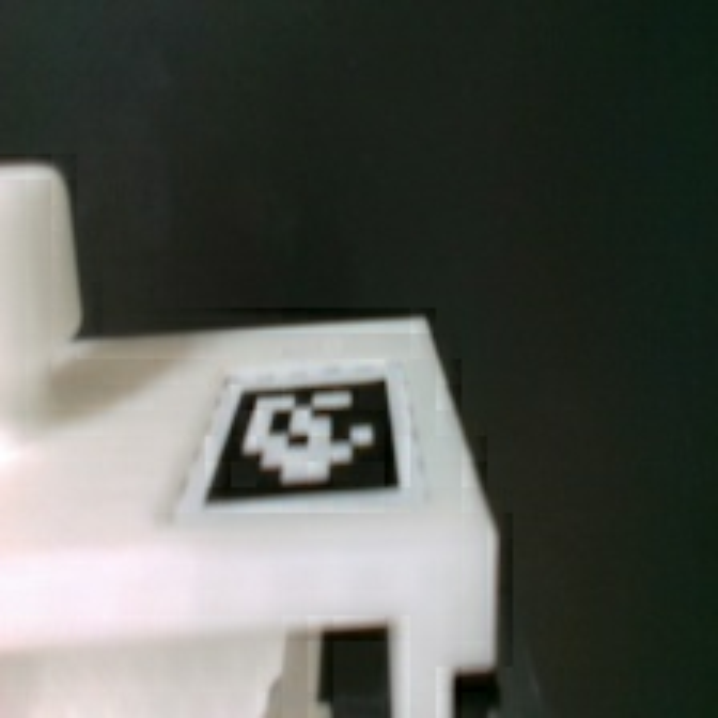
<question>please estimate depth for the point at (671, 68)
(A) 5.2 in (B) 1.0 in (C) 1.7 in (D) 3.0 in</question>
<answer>A</answer>
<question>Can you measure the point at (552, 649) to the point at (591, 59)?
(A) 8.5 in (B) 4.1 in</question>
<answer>B</answer>
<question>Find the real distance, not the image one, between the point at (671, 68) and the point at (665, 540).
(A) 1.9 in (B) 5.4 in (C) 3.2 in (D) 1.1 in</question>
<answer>C</answer>
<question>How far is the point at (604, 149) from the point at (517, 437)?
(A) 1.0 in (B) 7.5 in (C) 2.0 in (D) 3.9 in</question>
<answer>C</answer>
